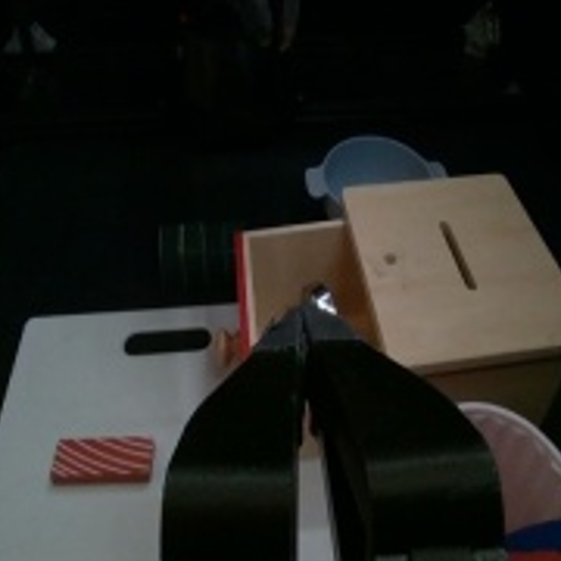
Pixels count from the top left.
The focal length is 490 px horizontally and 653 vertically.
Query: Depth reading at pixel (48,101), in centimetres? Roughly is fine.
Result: About 75 centimeters
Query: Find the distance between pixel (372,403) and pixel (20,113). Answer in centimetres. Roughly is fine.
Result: About 76 centimeters
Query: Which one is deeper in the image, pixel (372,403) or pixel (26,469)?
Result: Pixel (26,469)
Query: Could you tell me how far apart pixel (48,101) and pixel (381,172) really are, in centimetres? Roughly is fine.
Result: About 53 centimeters
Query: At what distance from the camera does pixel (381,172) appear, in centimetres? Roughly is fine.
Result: About 53 centimeters
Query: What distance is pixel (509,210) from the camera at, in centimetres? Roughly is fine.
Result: About 42 centimeters
